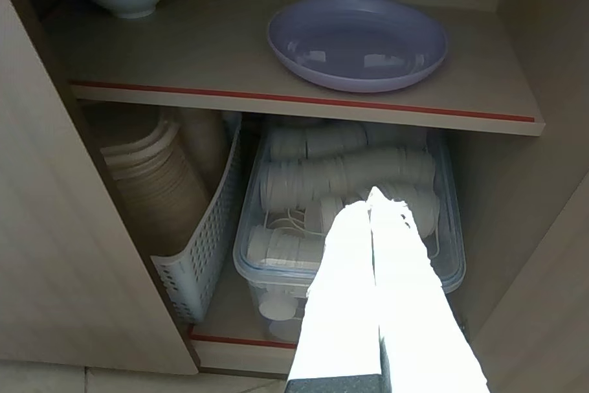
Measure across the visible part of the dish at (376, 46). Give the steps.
Actual size ~ 19.4 cm
Endpoints: (270, 46), (447, 46)
Size in pixels = 447 - 270 = 177 px
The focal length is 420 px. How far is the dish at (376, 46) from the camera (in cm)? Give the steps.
Distance = focal length * actual size / size in pixels = 420 * 19.4 / 177 = 46.0 cm
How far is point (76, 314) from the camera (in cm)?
53.4
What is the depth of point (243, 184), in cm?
76.4
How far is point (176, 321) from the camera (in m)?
0.545
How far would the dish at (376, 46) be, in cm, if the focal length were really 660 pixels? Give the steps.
Distance = focal length * actual size / size in pixels = 660 * 19.4 / 177 = 72.3 cm
